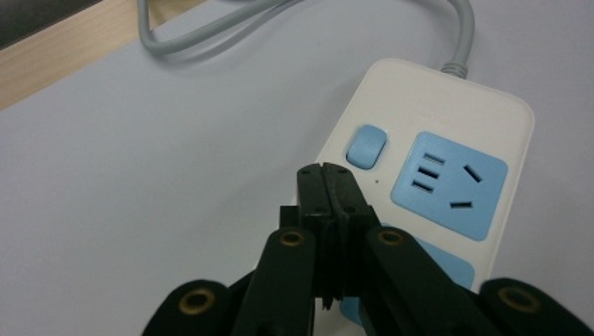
Prompt: How far away from the viewer does the spot at (104, 303) sit (cm)? Digits only.
Response: 13.5

Prompt: Which one's further back, the spot at (447, 18) or the spot at (192, 275)?
Response: spot at (447, 18)

Prompt: The spot at (126, 234): more than 20 cm from the lens or not?
Response: No.

Prompt: If I'm looking through this camera, how far away is the spot at (489, 296) (cm)? Digits only.
Response: 5.6

Prompt: In three-dimensional space, how far apart are the spot at (192, 275) and the spot at (126, 234) (cm)? Digits only.
Response: 4.1

